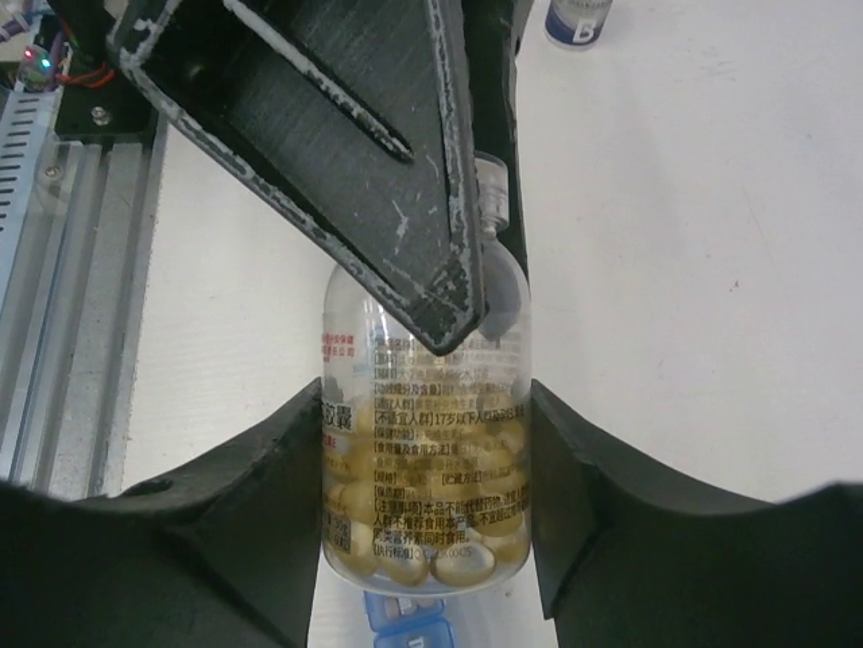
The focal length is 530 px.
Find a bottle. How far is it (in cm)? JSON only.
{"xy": [426, 442], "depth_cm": 10.7}
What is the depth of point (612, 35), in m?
0.48
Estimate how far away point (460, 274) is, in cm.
9.5
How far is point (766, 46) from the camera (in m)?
0.48
